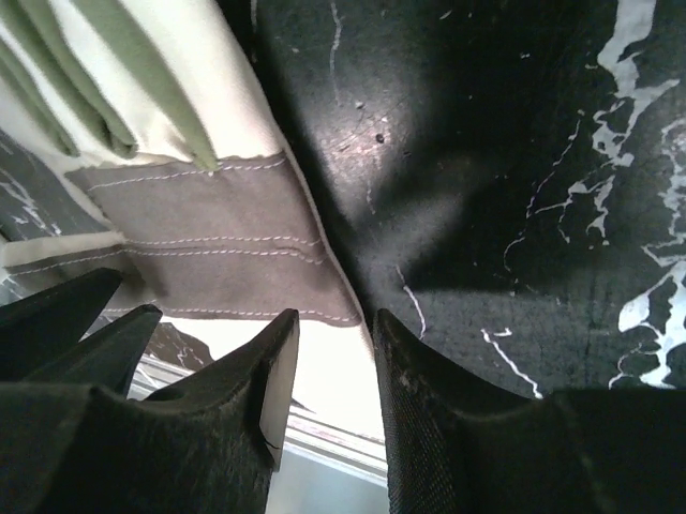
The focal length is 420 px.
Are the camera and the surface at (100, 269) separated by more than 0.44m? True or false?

False

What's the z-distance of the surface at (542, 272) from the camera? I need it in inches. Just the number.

4.8

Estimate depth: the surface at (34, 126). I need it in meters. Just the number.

0.156

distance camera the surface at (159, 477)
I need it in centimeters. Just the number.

4.5

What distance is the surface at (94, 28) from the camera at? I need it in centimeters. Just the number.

10.9

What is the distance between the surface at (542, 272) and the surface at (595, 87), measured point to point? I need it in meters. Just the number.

0.054

